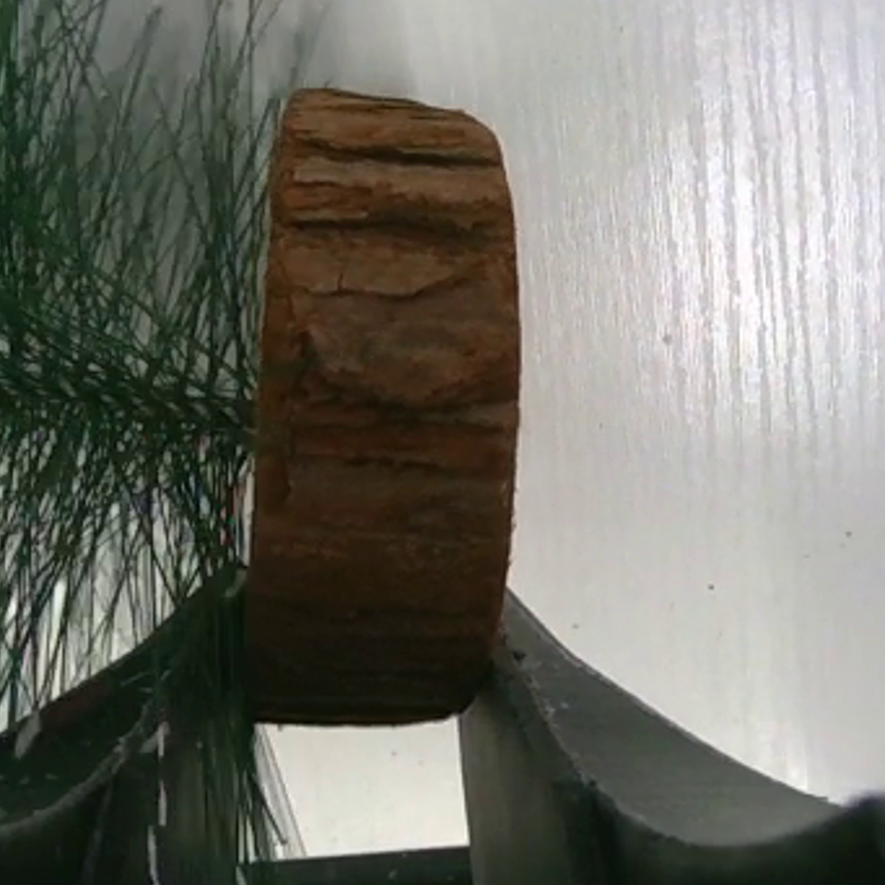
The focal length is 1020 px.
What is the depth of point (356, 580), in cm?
11.3
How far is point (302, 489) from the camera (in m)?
0.11
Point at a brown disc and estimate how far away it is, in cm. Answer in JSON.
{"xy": [390, 330], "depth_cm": 11.4}
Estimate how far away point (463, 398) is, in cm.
11.2
